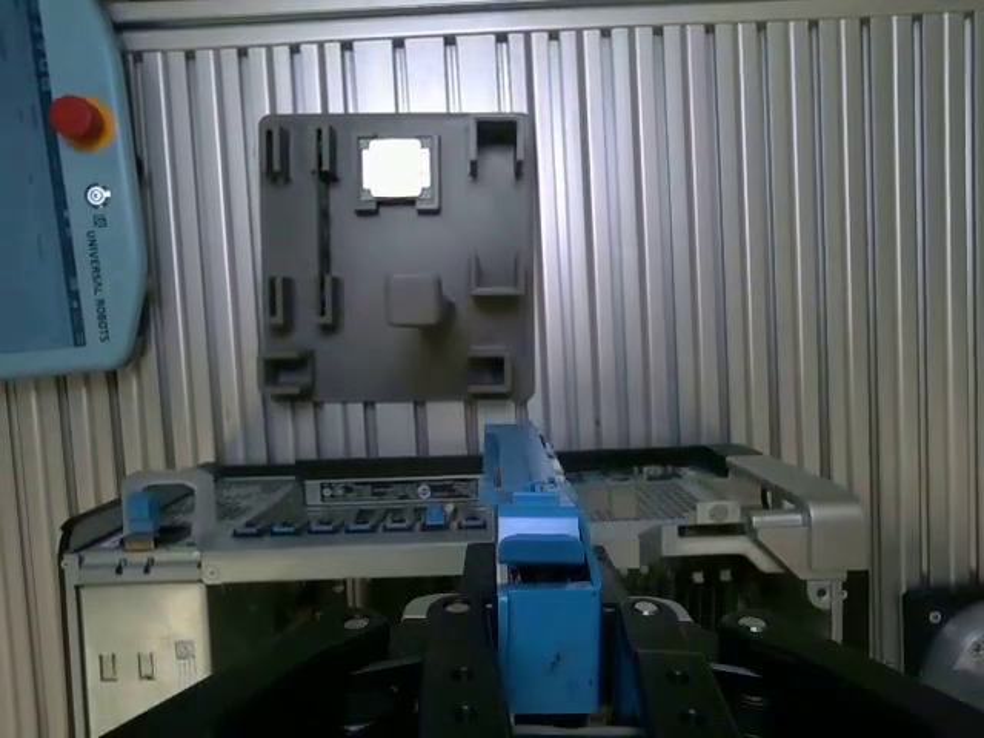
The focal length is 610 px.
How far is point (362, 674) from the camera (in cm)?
9.6
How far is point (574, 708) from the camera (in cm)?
11.2
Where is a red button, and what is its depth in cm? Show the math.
Location: (77, 119)
Opposite edges: (64, 137), (87, 102)
Size in pixels = √((87 - 64)² + (137 - 102)²) = 42 px
Physical size ≈ 2.8 cm
Distance = focal length · physical size / size in pixels = 610 · 2.8 / 42 = 40.7 cm
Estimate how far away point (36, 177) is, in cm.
42.5
